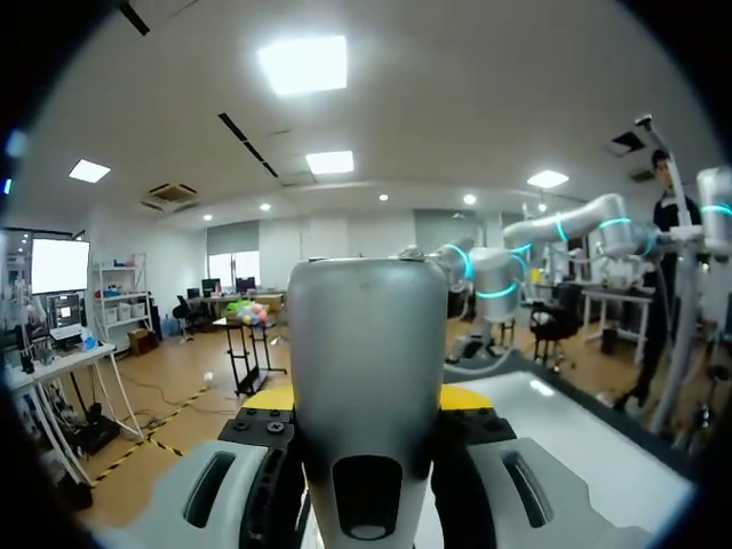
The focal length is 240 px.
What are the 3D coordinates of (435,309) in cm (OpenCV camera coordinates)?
(2.1, 0.9, 7.7)

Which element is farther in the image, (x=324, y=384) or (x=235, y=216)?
(x=235, y=216)

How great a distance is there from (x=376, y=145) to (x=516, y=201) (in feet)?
11.779

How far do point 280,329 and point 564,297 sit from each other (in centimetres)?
490.7

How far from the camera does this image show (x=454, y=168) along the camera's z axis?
10.722 feet

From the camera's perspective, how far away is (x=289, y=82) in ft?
4.134

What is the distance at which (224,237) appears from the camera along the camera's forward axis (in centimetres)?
464.3

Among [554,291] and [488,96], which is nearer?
[488,96]

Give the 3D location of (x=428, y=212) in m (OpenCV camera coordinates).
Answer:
(1.190, -1.491, 4.868)

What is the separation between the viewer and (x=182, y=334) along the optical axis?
388.5 centimetres

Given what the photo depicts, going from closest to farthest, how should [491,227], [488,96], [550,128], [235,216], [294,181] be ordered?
1. [488,96]
2. [550,128]
3. [294,181]
4. [235,216]
5. [491,227]

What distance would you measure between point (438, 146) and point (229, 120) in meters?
2.415

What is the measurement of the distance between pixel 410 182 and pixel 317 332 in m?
4.220

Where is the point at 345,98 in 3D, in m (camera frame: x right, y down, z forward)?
(-0.227, -1.618, 1.674)

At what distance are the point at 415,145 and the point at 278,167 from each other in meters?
1.865

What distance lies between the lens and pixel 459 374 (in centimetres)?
70.1

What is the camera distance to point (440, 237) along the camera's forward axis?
4.883 meters

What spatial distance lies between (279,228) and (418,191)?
9.606ft

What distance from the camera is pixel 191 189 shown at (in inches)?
111.76

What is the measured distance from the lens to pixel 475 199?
4423 millimetres

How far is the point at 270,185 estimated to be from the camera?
3.517 metres

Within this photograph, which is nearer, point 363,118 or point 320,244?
point 363,118

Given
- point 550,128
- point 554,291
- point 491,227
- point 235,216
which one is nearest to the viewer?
point 550,128
